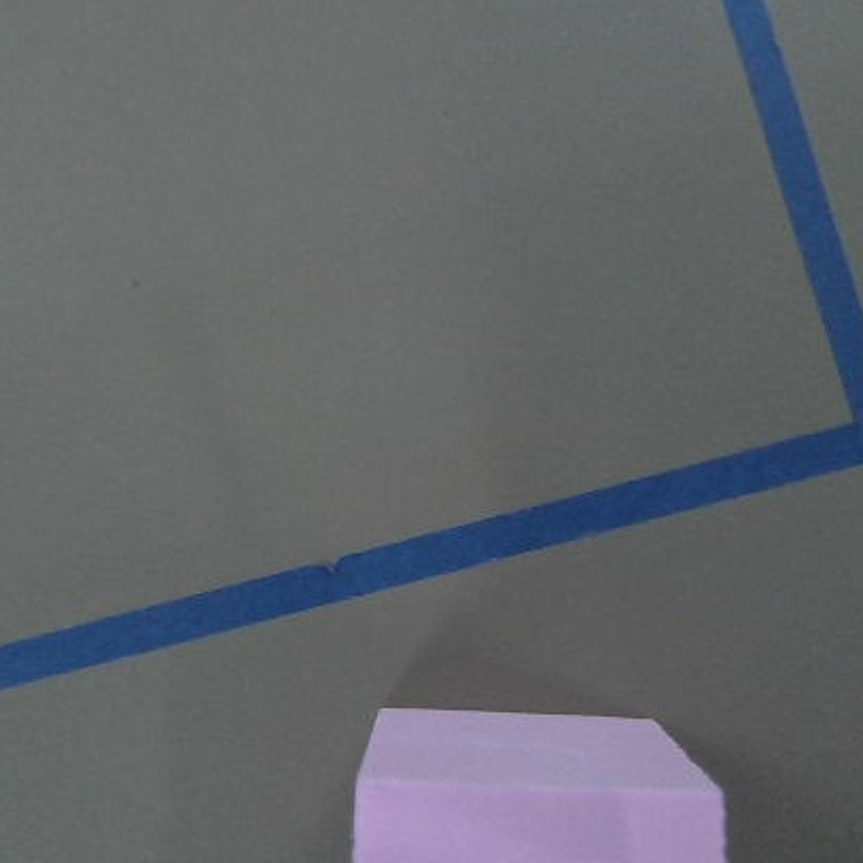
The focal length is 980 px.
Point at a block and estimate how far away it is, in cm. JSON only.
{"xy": [459, 787], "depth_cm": 16.1}
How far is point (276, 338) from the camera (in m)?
0.24
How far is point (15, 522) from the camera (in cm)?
23.8
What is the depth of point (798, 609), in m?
0.23
